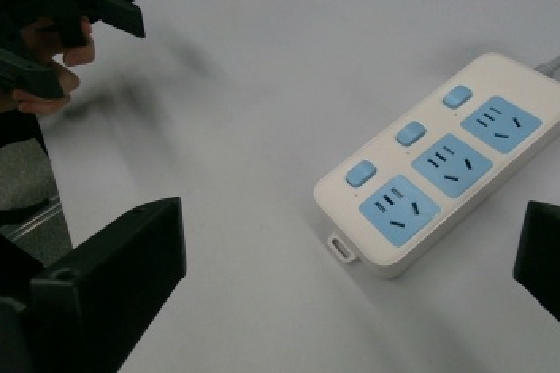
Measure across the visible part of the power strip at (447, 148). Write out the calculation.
Physical size ≈ 17.6 cm
Edges: (333, 250), (535, 71)
Size in pixels = √((535 − 333)² + (250 − 71)²) = 270 px
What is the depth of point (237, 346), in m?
0.209
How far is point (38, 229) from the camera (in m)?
1.189
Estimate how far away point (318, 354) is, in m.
0.196
